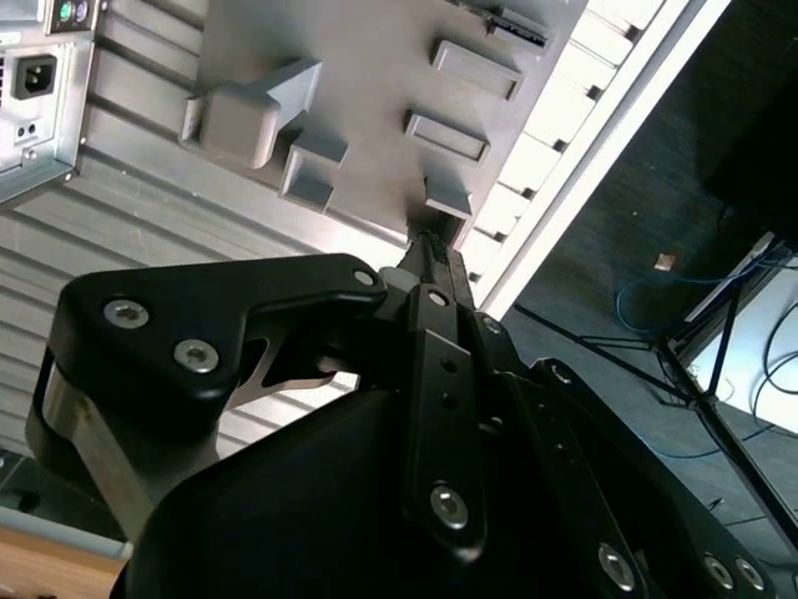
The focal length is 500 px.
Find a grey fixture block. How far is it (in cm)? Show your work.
Location: (455, 61)
Opposite edges: (437, 53), (518, 88)
Span in pixels = √((518 - 437)² + (88 - 53)²) = 88 px
Real span ≈ 5.6 cm
Depth = focal length × real span / span in pixels = 500 × 5.6 / 88 = 31.8 cm
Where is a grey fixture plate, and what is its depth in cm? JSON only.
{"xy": [375, 46], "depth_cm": 31.3}
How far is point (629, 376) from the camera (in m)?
1.504
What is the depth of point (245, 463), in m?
0.065
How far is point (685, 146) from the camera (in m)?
1.157
